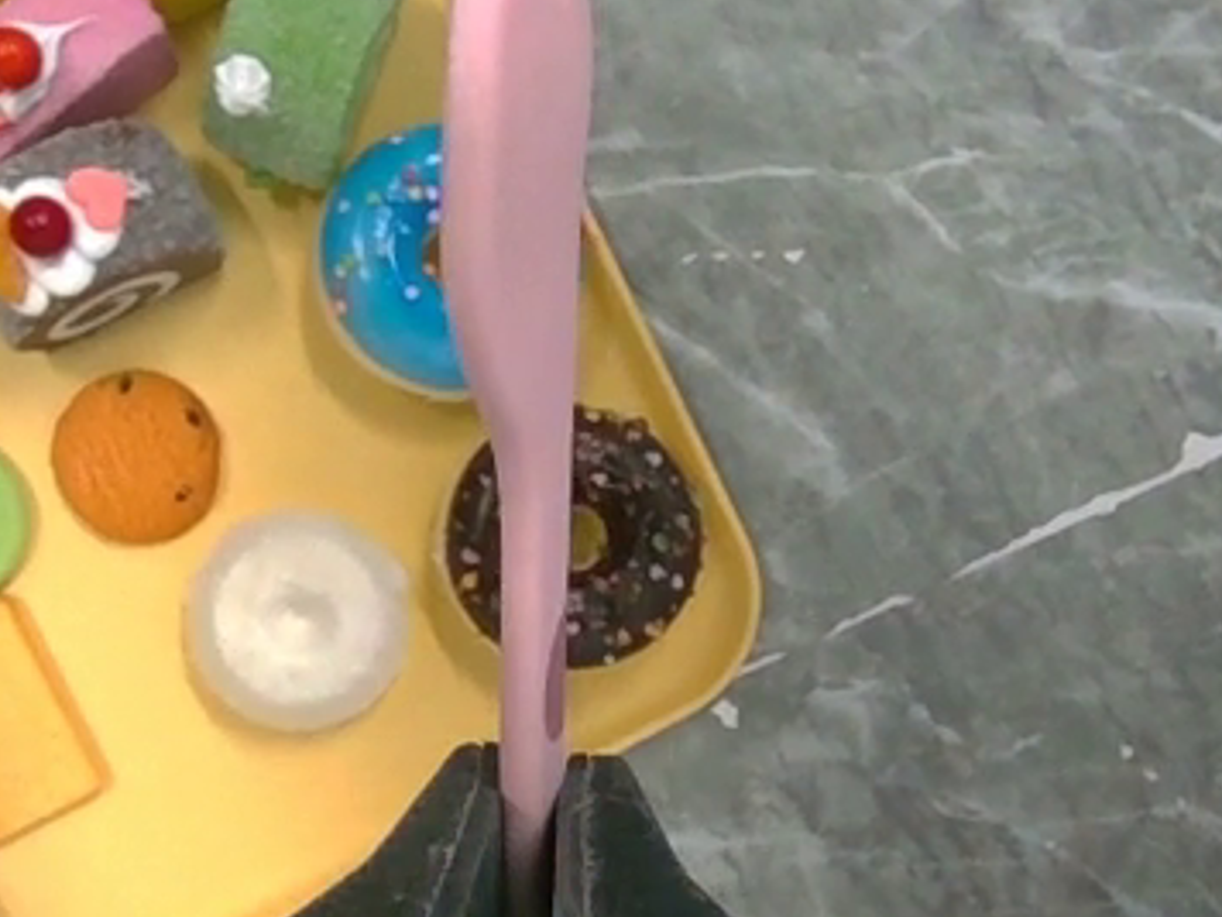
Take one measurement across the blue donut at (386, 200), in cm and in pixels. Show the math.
Actual size ~ 5.7 cm
Edge pixels: (375, 147), (398, 383)
Size in pixels = sqrt((398 - 375)**2 + (383 - 147)**2) = 237 px
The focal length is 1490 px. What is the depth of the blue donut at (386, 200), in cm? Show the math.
Distance from the camera = focal length * actual size / size in pixels = 1490 * 5.7 / 237 = 35.8 cm
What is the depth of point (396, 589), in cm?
37.7
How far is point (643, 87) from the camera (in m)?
0.41
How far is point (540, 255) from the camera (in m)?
0.12
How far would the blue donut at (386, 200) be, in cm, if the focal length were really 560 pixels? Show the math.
Distance from the camera = focal length * actual size / size in pixels = 560 * 5.7 / 237 = 13.5 cm
